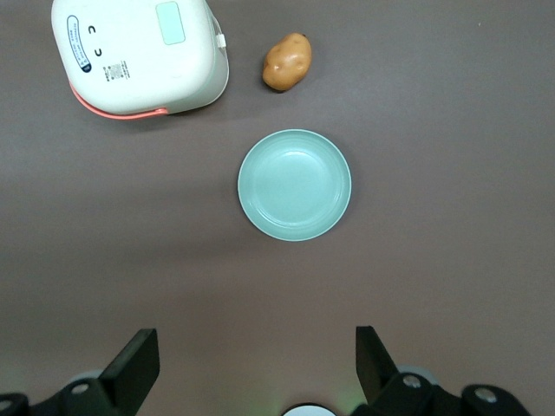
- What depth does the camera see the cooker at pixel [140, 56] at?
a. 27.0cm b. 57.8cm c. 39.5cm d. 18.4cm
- c
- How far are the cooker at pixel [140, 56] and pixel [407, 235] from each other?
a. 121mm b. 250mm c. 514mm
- c
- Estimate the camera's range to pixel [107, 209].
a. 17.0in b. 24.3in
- b
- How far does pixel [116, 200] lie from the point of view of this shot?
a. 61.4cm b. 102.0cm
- a
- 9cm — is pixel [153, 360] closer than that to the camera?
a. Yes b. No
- b
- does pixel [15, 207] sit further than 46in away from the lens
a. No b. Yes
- a
